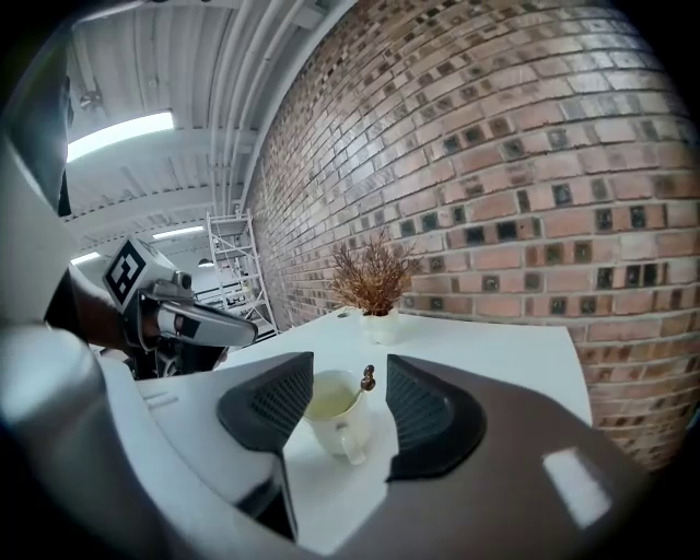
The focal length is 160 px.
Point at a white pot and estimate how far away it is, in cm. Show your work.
Location: (380, 329)
Edges: (364, 332), (397, 325)
Apparent size = sqrt((397 - 364)^2 + (332 - 325)^2) = 34 px
Actual size: about 8.7 cm
Distance from the camera = focal length * actual size / apparent size = 160 * 8.7 / 34 = 40.9 cm
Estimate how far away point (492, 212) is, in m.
0.298
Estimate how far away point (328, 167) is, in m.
0.684
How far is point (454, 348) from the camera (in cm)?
31.1
